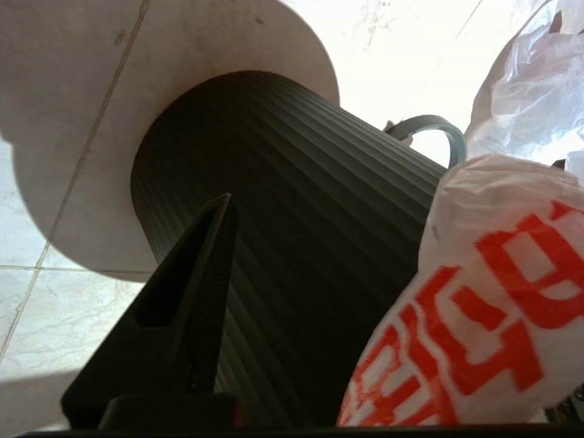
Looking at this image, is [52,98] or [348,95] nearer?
[52,98]

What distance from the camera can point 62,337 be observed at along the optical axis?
0.39 metres

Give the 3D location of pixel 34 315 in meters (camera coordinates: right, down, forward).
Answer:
(-0.220, 0.083, 0.357)

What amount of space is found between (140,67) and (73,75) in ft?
0.14

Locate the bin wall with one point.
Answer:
[301, 200]

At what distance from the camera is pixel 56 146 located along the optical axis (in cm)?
28.6

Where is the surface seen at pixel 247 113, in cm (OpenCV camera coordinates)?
(-2.9, -7.0, 26.8)

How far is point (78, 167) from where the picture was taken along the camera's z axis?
30.3 cm

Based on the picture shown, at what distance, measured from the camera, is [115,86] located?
0.929ft

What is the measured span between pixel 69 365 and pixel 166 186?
261 millimetres

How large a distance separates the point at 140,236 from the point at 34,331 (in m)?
0.12

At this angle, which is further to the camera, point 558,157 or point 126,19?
point 558,157

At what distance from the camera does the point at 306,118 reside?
0.26 metres

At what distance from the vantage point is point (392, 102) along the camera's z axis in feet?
1.45

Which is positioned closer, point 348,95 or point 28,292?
point 28,292

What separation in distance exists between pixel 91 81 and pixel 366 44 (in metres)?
0.24

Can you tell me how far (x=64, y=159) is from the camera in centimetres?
29.4

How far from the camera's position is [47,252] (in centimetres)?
32.8
